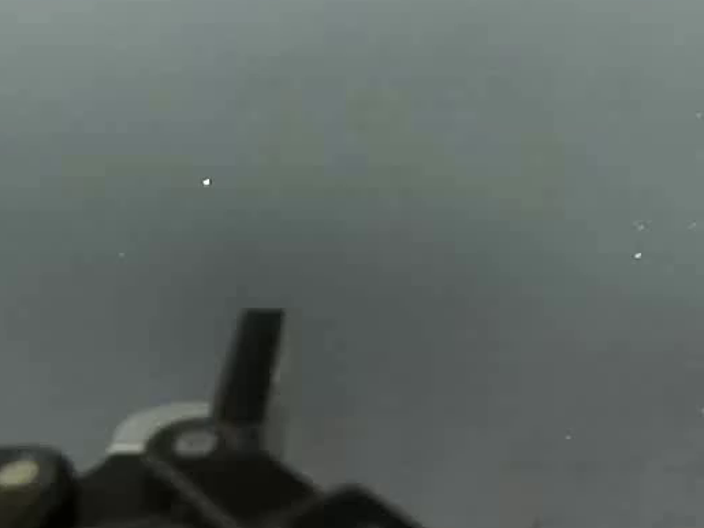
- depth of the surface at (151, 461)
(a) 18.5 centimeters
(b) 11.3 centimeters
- b
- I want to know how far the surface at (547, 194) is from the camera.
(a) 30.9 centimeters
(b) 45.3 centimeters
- b
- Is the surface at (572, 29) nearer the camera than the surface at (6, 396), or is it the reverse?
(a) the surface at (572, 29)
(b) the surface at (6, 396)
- a
